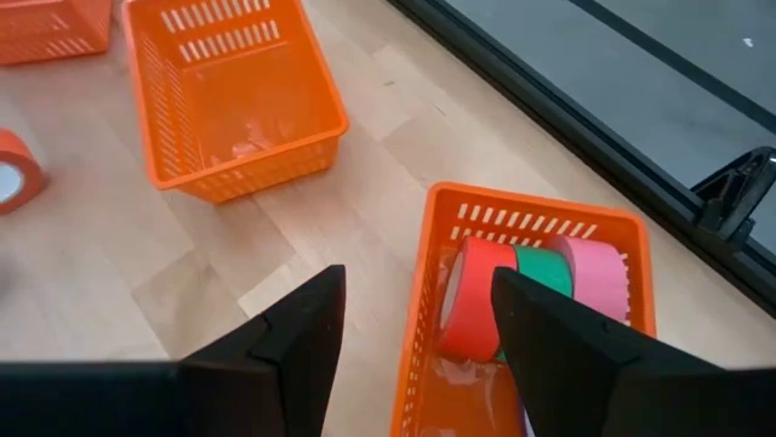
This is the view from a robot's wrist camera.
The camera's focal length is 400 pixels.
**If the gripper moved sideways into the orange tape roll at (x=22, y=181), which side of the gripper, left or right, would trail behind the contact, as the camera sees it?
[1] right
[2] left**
1

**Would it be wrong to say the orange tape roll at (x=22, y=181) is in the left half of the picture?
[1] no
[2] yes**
1

